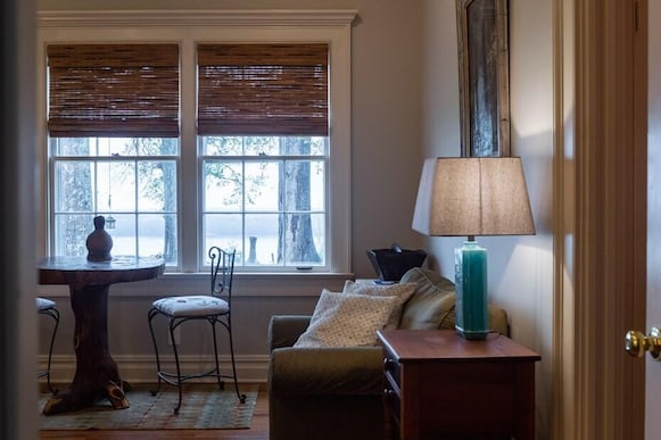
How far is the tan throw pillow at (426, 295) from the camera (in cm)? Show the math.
Edges: (426, 268), (426, 329)
True size ≈ 27.2 cm
Apparent size = 329 − 268 = 61 px
Focal length ≈ 660 px
Distance = focal length × true size ÷ apparent size = 660 × 27.2 ÷ 61 = 294.3 cm
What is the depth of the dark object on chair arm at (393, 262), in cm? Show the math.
Edges: (371, 263), (428, 255)
True size ≈ 35.5 cm
Apparent size = √((428 − 371)² + (263 − 255)²) = 58 px
Distance = focal length × true size ÷ apparent size = 660 × 35.5 ÷ 58 = 404.0 cm
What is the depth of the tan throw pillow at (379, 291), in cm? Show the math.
Edges: (342, 289), (414, 292)
True size ≈ 34.4 cm
Apparent size = √((414 − 342)² + (292 − 289)²) = 72 px
Distance = focal length × true size ÷ apparent size = 660 × 34.4 ÷ 72 = 315.3 cm
